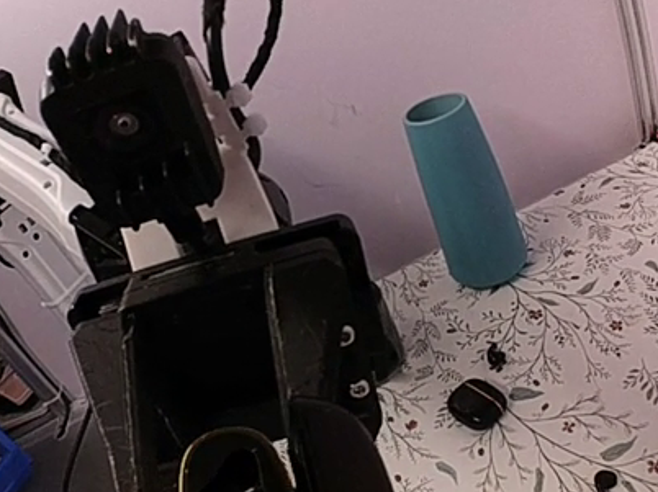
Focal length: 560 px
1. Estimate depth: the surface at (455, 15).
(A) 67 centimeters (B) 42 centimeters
A
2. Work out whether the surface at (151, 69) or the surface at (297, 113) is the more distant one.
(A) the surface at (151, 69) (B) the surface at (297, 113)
B
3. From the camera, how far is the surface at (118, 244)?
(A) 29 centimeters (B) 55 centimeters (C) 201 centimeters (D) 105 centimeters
A
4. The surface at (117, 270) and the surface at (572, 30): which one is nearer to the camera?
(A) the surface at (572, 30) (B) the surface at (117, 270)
B
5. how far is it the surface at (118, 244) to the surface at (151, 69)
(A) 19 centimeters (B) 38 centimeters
A
